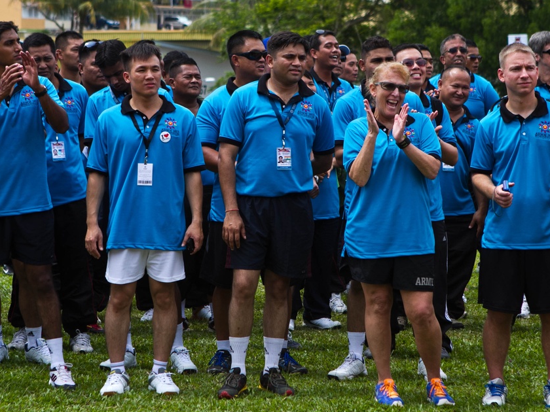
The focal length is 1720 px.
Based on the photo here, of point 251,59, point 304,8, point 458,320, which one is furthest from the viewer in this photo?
point 304,8

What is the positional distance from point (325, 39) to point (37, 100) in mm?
4815

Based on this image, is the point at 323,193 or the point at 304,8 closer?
the point at 323,193

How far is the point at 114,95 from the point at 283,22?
47.0 meters

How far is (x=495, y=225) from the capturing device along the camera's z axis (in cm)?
1093

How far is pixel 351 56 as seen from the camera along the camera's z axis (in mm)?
20399

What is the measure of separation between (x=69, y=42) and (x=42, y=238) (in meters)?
4.83

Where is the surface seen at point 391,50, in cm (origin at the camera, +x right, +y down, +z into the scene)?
(104, -139, 1534)

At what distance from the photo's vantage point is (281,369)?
13.0m

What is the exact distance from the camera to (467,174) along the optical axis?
48.9ft

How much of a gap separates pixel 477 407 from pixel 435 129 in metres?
2.10

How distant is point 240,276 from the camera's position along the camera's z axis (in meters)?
11.8

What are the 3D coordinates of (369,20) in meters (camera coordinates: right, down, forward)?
(3.34, -6.55, 60.63)

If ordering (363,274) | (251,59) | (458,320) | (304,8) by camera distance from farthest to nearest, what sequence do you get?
(304,8) > (458,320) > (251,59) > (363,274)

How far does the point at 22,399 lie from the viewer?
11.3m

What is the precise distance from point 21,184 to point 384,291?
9.11 feet

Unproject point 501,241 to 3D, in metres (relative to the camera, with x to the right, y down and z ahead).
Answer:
(1.43, 0.23, 10.84)

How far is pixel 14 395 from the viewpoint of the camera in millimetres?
11475

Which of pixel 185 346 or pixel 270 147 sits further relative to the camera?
pixel 185 346

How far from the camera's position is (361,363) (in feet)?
42.1

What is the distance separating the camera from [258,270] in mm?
11814

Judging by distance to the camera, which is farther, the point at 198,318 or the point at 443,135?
the point at 198,318

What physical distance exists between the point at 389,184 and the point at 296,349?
389 centimetres
